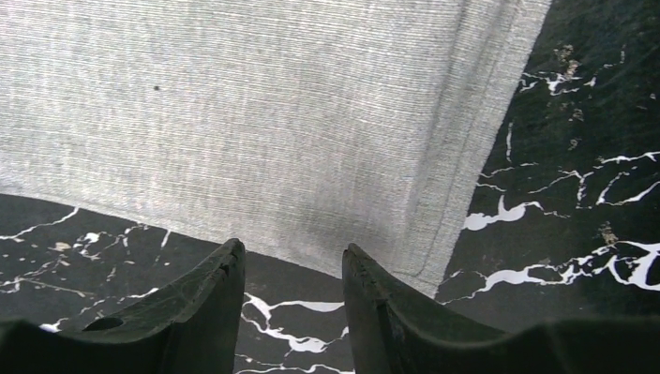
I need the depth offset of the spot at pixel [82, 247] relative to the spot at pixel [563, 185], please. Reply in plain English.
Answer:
How much farther the spot at pixel [82, 247] is than the spot at pixel [563, 185] from the camera: 34 mm.
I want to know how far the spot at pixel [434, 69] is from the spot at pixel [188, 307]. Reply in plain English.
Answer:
The distance from the spot at pixel [434, 69] to the spot at pixel [188, 307] is 118 mm.
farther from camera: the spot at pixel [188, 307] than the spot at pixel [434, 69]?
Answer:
No
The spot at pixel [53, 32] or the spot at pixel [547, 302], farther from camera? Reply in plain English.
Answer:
Of the spot at pixel [53, 32] and the spot at pixel [547, 302], the more distant from the viewpoint is the spot at pixel [547, 302].
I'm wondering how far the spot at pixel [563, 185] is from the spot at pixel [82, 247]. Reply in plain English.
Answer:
As the crow flies, the spot at pixel [82, 247] to the spot at pixel [563, 185] is 238 mm.
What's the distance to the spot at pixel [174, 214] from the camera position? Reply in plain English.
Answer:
The estimated depth of the spot at pixel [174, 214] from the camera is 189 mm.
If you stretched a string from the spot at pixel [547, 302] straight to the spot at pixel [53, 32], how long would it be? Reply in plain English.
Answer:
The estimated distance from the spot at pixel [53, 32] to the spot at pixel [547, 302] is 254 mm.
